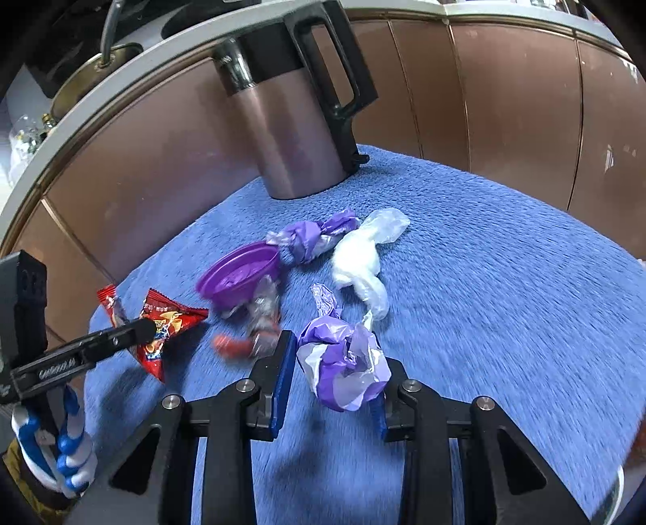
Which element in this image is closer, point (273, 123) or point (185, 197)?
point (273, 123)

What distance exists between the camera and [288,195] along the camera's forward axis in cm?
32.1

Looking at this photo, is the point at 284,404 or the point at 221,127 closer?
the point at 284,404

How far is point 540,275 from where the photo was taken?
0.453ft

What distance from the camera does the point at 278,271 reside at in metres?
0.205

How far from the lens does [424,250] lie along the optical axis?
0.192 meters

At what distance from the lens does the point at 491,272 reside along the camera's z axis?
0.516 ft

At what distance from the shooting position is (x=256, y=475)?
111 millimetres

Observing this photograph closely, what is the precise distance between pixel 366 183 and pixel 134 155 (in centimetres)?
39.3

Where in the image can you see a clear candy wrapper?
[258,323]

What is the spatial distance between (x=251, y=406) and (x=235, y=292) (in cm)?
12.2

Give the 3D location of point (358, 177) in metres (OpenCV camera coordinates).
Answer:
(0.039, -0.128, 0.309)

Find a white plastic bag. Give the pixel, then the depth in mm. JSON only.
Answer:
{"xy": [363, 258], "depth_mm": 166}

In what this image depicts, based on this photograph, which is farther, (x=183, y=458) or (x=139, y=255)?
(x=139, y=255)

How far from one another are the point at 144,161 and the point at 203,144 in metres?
0.114

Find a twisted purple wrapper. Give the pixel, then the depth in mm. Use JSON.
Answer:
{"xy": [310, 238], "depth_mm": 198}

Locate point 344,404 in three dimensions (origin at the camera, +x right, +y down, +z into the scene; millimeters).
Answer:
(5, 42, 73)

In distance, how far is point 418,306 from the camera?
161 millimetres

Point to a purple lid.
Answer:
(238, 274)

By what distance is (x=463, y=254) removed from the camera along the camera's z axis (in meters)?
0.176

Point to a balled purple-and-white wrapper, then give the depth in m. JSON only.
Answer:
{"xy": [342, 363], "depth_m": 0.079}

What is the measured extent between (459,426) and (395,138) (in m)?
0.695
